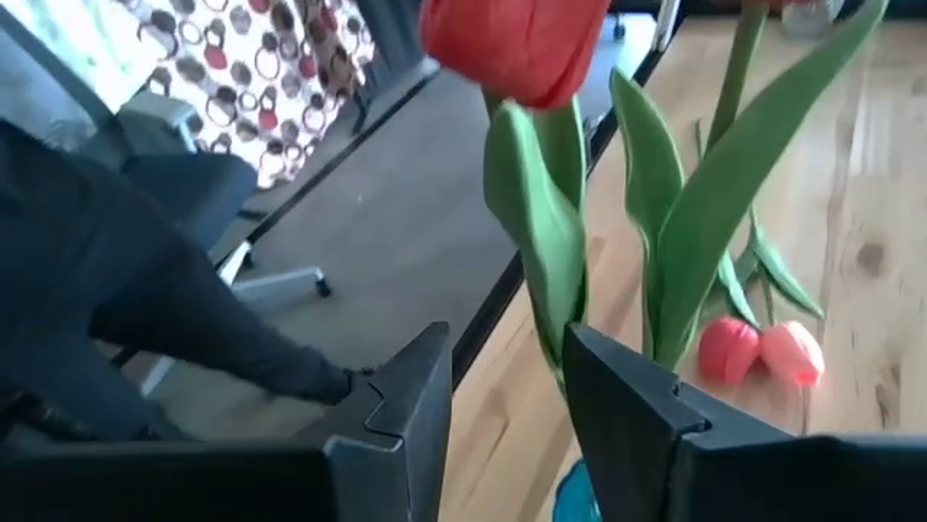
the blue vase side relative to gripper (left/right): Right.
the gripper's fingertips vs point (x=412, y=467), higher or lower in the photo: Higher.
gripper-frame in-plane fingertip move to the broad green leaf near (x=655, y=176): Right 3.6 centimetres and up 3.4 centimetres.
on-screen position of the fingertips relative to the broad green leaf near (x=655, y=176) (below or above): Below.
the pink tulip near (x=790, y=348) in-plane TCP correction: Right 19.7 centimetres and down 10.6 centimetres.
